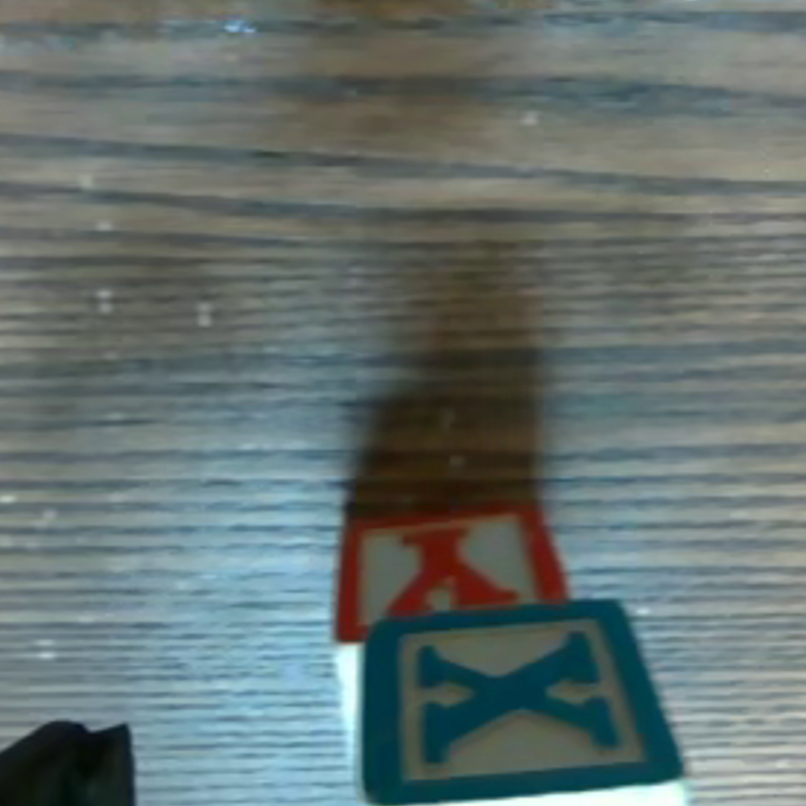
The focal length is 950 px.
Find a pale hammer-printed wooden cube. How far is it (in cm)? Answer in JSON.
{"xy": [518, 746], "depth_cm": 9.1}
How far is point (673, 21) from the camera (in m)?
0.11
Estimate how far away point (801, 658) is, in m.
0.16
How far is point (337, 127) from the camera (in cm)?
11.7
